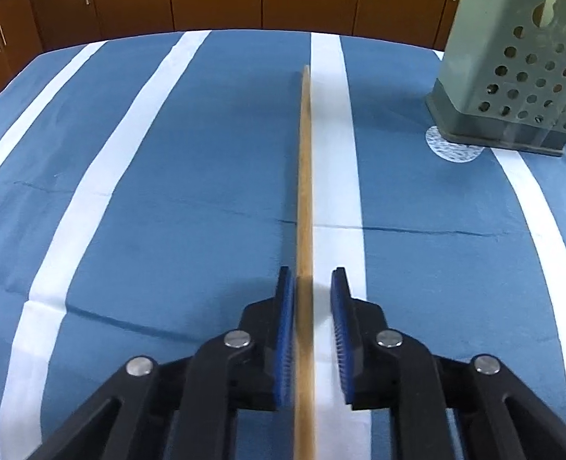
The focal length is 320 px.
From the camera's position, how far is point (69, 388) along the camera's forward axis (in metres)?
0.100

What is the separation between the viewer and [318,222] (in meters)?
0.149

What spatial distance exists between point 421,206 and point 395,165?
1.20 inches

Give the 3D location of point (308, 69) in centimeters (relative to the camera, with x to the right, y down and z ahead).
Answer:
(1.9, -12.5, 22.8)

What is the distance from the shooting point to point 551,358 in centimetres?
10.4

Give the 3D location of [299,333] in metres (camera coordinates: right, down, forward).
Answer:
(0.006, 0.040, 0.120)

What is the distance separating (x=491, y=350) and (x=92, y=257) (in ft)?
0.613

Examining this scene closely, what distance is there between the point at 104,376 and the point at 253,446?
0.064m

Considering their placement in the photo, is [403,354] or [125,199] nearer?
[403,354]

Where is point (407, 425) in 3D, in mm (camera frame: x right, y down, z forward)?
(23, 39, 51)

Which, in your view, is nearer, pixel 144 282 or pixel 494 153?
pixel 144 282

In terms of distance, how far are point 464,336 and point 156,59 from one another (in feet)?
1.000

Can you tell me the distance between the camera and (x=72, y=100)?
0.211 metres

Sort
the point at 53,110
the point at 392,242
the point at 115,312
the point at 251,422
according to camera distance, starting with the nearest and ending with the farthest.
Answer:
the point at 251,422, the point at 115,312, the point at 392,242, the point at 53,110

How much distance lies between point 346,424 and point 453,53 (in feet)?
0.706

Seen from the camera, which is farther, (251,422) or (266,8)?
(266,8)

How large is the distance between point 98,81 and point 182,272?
8.28 inches

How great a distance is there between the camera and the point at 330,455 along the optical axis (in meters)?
0.093

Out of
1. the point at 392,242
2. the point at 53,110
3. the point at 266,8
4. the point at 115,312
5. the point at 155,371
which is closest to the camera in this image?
the point at 155,371

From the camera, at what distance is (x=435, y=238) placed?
14.4cm

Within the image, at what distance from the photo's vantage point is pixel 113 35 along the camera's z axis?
3.564 feet

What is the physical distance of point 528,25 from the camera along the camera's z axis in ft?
0.351

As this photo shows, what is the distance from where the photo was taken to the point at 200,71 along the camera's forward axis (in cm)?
22.7
